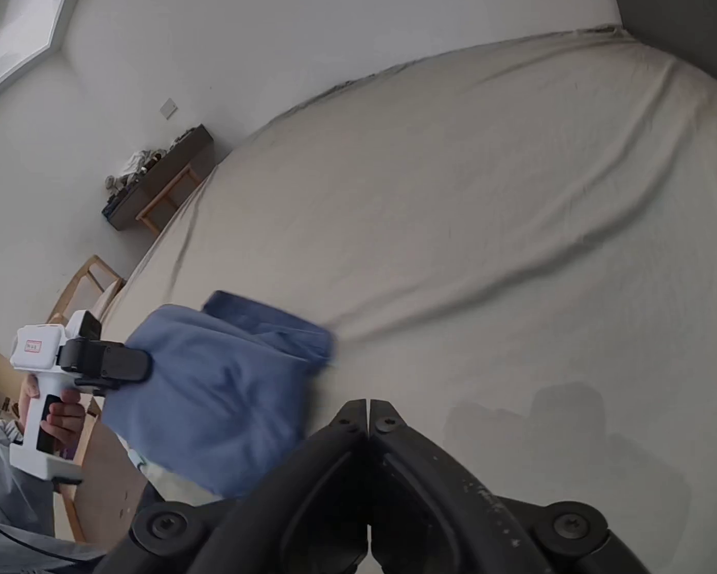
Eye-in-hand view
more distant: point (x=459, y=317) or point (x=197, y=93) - point (x=197, y=93)
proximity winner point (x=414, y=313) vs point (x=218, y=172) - point (x=414, y=313)
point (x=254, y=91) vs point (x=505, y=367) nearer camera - point (x=505, y=367)
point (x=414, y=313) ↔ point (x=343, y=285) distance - 0.103 m
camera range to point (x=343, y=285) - 0.339 m
